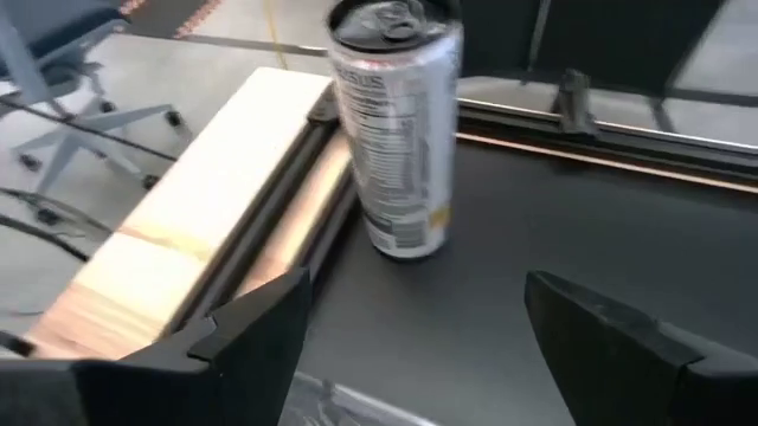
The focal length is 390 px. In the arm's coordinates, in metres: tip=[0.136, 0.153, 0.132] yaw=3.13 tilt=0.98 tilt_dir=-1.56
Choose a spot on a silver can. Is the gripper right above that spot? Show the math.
Silver can: at (394, 124)
Where the gripper would land: (408, 389)
Offset right in the picture ≈ -0.005 m
Offset up in the picture ≈ 0.083 m
Picture right, in the arm's axes = (cos(yaw), sin(yaw)) = (cos(3.13), sin(3.13)) = (-1.000, 0.012)
Picture up, in the arm's axes = (-sin(yaw), cos(yaw)) = (-0.012, -1.000)
Move = offset right * picture right + offset up * picture up = -0.005 * (-1.000, 0.012) + 0.083 * (-0.012, -1.000) = (0.004, -0.083) m
Target = tip + move = (0.136, 0.153) + (0.004, -0.083) = (0.140, 0.070) m
Distance to move = sqrt(0.004^2 + (-0.083)^2) = 0.083 m
Lined up (within 0.02 m)? 0.083 >= 0.02, so no
